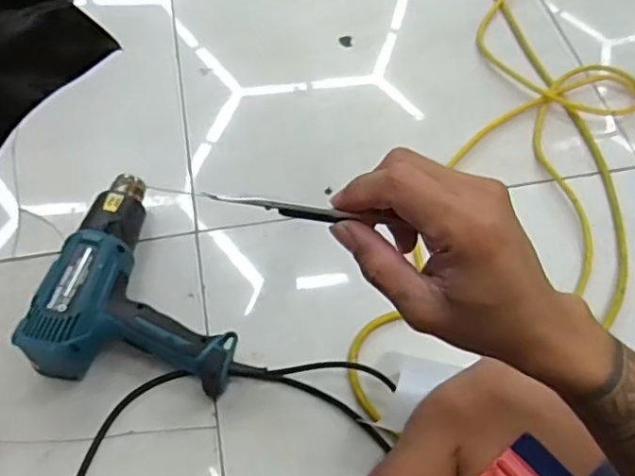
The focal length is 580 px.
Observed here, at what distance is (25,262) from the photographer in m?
0.699

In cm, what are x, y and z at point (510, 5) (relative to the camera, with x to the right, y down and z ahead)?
(31.6, -37.8, 94.0)

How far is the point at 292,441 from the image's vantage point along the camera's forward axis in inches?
22.52

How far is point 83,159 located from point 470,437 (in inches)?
22.21

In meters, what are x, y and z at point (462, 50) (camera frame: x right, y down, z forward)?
(0.223, -0.285, 0.885)

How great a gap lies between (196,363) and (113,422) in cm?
9.8

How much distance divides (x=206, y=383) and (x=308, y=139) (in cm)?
33.9

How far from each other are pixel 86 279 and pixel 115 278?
28 mm

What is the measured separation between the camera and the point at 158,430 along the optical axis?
0.578 m

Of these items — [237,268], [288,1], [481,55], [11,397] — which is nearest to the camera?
[11,397]

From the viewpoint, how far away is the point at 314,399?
1.938 ft

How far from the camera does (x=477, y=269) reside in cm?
23.7

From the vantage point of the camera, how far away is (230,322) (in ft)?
2.099

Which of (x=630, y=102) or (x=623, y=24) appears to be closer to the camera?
(x=630, y=102)

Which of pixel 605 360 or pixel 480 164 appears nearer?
pixel 605 360

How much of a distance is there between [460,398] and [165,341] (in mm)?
308

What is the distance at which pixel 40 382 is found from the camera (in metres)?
0.603

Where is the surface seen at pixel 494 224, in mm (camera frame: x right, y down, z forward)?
(75, -6, 239)

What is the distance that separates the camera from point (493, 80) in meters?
0.854

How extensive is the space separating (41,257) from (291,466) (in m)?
0.386

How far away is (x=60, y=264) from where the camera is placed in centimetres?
60.0

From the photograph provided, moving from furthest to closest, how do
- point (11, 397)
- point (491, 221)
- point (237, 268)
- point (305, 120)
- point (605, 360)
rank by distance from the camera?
point (305, 120) > point (237, 268) > point (11, 397) > point (605, 360) > point (491, 221)
